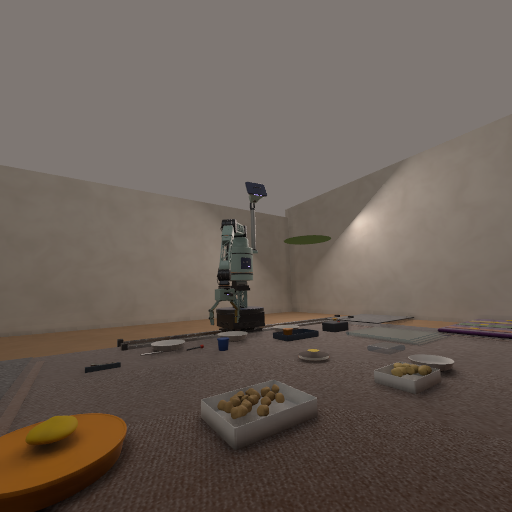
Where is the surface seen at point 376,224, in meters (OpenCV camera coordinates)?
(1.824, -0.477, 3.894)

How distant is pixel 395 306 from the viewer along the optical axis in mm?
3594

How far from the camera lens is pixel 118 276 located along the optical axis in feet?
11.82

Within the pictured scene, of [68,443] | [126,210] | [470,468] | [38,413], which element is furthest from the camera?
[126,210]

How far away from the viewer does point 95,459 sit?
1.830 ft

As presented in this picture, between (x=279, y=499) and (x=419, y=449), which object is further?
(x=419, y=449)

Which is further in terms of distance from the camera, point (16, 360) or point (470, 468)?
point (16, 360)

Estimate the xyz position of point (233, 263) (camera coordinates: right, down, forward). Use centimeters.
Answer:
(-22.7, 7.6, 259.9)

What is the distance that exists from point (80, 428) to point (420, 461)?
861 millimetres

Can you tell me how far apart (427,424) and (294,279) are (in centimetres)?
456.5

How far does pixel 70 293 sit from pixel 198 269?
174.7cm

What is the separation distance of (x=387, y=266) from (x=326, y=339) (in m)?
2.15

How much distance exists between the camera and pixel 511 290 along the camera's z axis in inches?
103.90

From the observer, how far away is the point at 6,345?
234.6 centimetres

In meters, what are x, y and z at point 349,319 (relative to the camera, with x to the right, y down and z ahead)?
(1.200, 0.815, 3.302)

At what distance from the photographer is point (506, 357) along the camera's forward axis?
1.43 meters

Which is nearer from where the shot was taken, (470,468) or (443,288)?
(470,468)

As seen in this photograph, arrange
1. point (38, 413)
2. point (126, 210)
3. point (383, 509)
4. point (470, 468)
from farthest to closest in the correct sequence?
1. point (126, 210)
2. point (38, 413)
3. point (470, 468)
4. point (383, 509)

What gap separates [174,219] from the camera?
163.95 inches

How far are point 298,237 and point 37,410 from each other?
1.39 metres

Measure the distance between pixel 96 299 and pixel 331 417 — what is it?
3.52m

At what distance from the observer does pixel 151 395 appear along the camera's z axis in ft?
3.40

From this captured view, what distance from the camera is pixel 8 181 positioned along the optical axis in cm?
307.9
